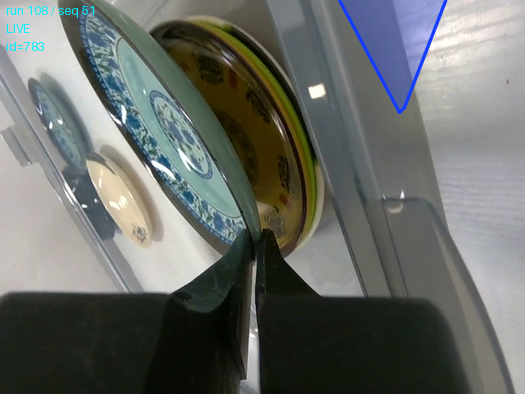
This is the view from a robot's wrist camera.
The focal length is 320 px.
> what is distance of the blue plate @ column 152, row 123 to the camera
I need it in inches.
8.0
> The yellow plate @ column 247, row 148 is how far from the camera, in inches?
7.0
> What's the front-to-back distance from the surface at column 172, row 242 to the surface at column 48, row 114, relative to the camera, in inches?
3.3
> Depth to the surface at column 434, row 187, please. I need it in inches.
5.6
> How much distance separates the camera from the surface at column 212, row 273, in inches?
3.6
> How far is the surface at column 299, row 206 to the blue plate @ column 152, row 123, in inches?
4.2
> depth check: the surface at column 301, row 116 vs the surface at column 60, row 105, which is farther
surface at column 60, row 105
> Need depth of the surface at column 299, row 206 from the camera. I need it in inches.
6.7
